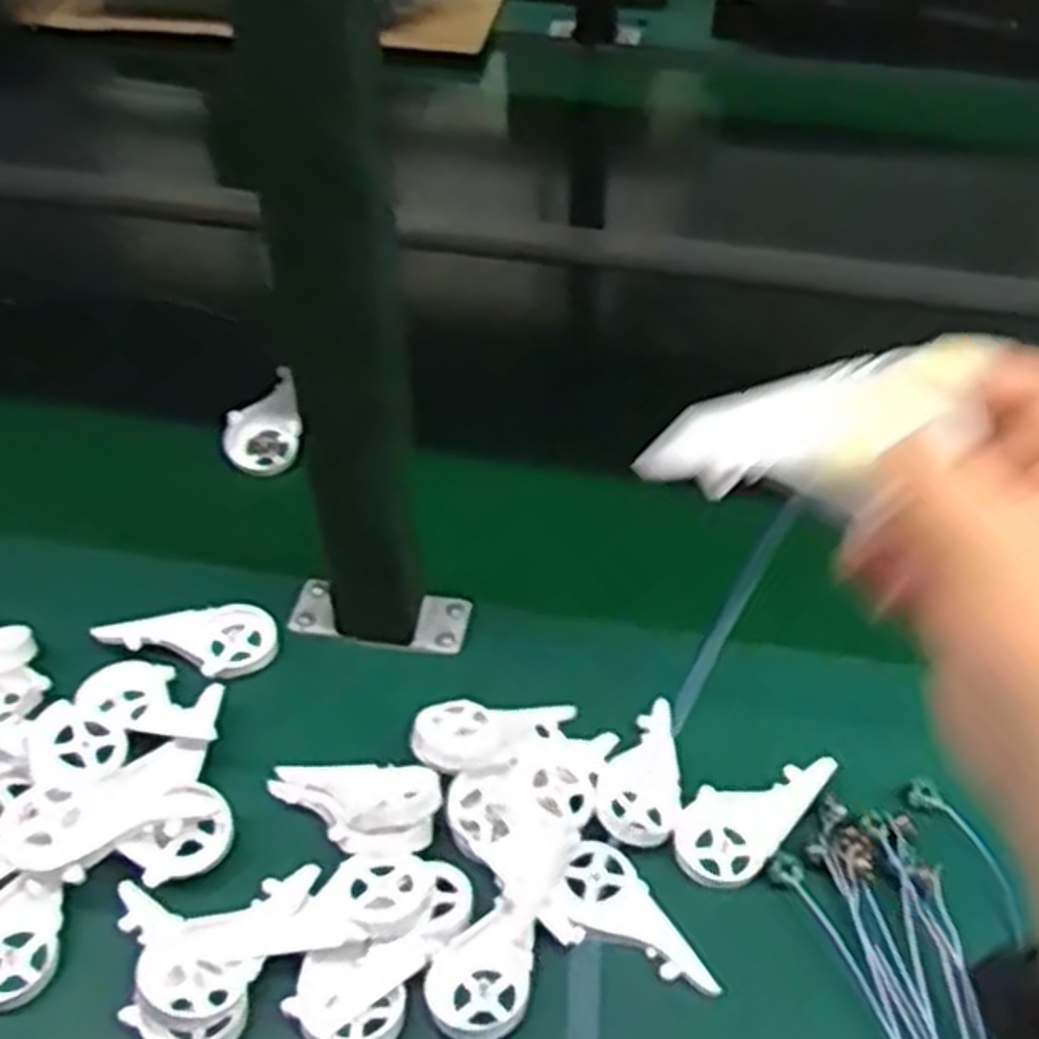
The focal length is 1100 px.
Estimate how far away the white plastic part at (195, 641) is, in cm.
61.8
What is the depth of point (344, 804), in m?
0.531
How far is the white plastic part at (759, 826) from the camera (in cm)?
55.5
